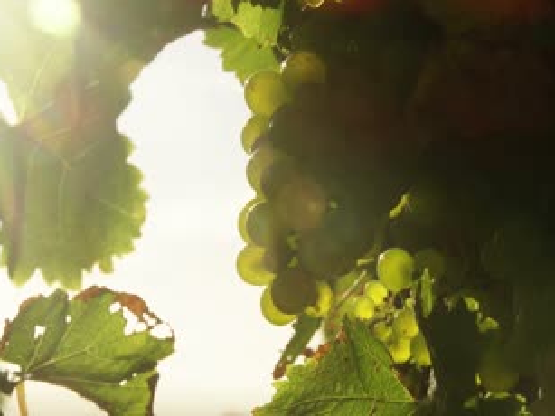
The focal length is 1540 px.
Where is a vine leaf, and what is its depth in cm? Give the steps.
Location: (239, 51)
Edge pixels: (206, 33), (277, 67)
Size in pixels = √((277 - 206)² + (67 - 33)²) = 79 px
True size ≈ 3.6 cm
Distance = focal length · true size / size in pixels = 1540 · 3.6 / 79 = 70.2 cm
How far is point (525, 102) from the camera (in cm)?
49.8
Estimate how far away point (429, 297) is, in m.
0.573
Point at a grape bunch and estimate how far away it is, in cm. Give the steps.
Location: (313, 181)
Edge pixels: (288, 322), (320, 58)
Size in pixels = √((320 - 288)² + (322 - 58)²) = 266 px
True size ≈ 9.4 cm
Distance = focal length · true size / size in pixels = 1540 · 9.4 / 266 = 54.4 cm
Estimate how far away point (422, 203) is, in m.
0.535
